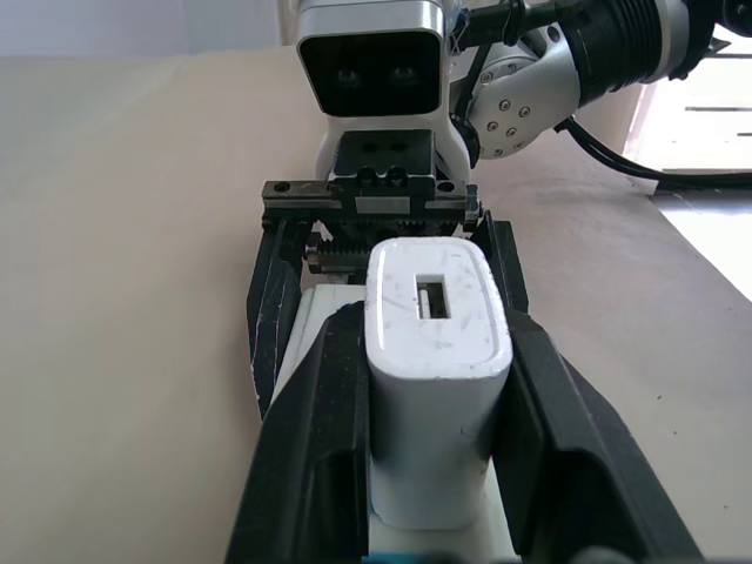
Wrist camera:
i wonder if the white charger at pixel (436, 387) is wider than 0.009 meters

yes

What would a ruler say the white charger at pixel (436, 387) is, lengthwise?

0.055 meters

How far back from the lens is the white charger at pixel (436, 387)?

0.066 meters

